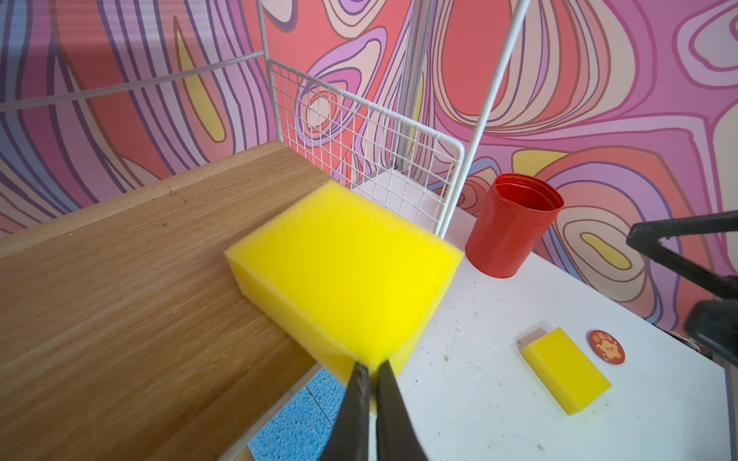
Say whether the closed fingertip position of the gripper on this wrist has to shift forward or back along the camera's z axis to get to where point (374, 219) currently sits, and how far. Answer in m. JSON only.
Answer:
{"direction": "forward", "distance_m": 0.050}

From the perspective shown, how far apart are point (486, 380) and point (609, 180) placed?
0.393 m

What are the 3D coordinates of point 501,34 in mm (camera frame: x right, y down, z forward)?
(242, -335, 483)

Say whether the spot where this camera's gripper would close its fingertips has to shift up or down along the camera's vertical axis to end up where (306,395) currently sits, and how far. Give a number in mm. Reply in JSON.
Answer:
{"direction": "down", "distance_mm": 139}

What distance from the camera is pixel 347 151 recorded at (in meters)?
0.635

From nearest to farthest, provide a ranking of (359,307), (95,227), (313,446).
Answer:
(359,307)
(95,227)
(313,446)

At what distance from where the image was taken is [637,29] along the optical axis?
1.198 feet

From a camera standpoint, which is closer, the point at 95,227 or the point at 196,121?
the point at 95,227

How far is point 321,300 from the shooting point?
107mm

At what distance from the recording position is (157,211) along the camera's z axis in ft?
0.606

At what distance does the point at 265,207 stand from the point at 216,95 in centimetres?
29.7

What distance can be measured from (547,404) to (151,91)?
0.651 metres

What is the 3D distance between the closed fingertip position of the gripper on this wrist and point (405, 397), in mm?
297

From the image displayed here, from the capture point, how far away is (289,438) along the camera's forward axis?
0.281 m

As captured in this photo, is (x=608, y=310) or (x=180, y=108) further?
(x=608, y=310)

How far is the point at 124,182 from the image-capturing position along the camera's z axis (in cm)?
35.5

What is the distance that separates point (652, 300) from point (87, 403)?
757 mm

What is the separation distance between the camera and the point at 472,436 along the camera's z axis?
31.8cm

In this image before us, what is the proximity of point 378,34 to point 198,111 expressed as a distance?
37.7 cm

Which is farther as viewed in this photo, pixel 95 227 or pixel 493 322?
pixel 493 322

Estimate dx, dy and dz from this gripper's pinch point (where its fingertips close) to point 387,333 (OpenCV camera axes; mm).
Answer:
(7, -13, 4)

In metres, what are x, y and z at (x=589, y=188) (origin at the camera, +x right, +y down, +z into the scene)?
(0.408, -0.066, 0.484)

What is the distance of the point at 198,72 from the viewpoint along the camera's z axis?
30.4cm

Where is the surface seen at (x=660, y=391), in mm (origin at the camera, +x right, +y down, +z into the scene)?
(419, 225, 375)

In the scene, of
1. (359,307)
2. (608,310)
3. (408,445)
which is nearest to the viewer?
(408,445)

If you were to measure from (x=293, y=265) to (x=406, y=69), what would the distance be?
2.117 ft

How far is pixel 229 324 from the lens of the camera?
0.132m
